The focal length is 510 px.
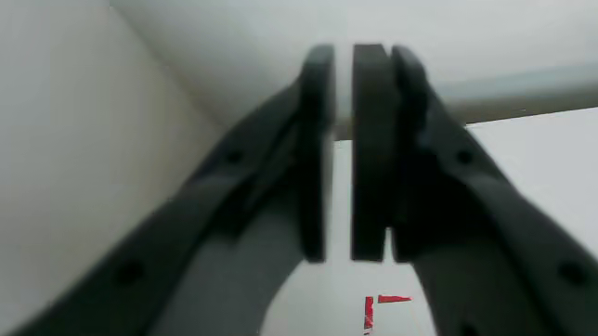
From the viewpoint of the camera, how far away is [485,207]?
73mm

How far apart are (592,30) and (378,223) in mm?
551

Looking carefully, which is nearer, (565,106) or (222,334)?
(222,334)

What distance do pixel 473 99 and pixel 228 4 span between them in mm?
335

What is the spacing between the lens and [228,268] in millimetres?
80

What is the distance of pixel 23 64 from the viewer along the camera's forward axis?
0.496 m

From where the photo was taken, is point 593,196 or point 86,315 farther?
point 593,196

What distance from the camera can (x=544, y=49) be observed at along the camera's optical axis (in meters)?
0.554

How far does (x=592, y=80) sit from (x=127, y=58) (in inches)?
22.21

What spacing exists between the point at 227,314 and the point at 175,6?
21.98 inches

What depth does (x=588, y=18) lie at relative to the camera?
506 millimetres

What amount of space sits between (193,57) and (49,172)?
220 mm

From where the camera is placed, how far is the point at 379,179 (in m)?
0.093

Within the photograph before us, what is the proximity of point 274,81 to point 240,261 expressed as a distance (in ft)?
1.986

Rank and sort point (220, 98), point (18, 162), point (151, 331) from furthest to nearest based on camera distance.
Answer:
1. point (220, 98)
2. point (18, 162)
3. point (151, 331)

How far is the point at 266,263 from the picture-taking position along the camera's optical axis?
0.306 feet

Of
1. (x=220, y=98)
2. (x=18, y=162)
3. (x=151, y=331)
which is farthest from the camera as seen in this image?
(x=220, y=98)

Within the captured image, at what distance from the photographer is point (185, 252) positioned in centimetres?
7.0

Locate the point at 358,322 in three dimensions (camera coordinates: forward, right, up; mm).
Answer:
(576, 68, -168)

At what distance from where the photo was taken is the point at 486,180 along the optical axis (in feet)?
0.262

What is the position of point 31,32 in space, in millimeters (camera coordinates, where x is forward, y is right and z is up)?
(502, -255, 132)

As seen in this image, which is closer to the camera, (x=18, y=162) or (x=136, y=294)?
(x=136, y=294)

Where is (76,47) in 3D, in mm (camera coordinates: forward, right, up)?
(547, -231, 128)
